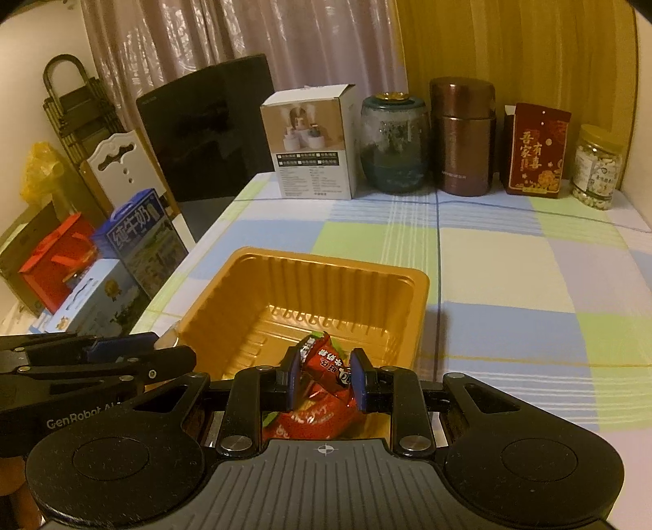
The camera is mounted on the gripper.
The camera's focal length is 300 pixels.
I'd like to know the distance between the surface at (75, 193) and the orange plastic tray @ (367, 281). Use millimetres. No need to be exact.
Answer:
1896mm
Could you check if the red snack packet @ (326, 367) is closer to the camera than 300mm?
Answer:
yes
Nearer to camera: the surface at (360, 177), or the orange plastic tray @ (367, 281)?
Answer:
the orange plastic tray @ (367, 281)
How far back from the lens is the surface at (255, 86)? Use millimetres. No need to be exact.
Answer:
704mm
What's the depth to the surface at (253, 329)? Use millimetres. No need to be exact.
Answer:
333mm
Say whether the surface at (254, 81) sits closer to the lens than the surface at (75, 193) does.
Answer:
yes
So how far away from us is the surface at (179, 103) in this picture? Use millimetres. No need to be exact.
Answer:
622mm
For this image, determine the depth of the surface at (575, 197). Use millimetres. No need to be exact.
Answer:
408mm
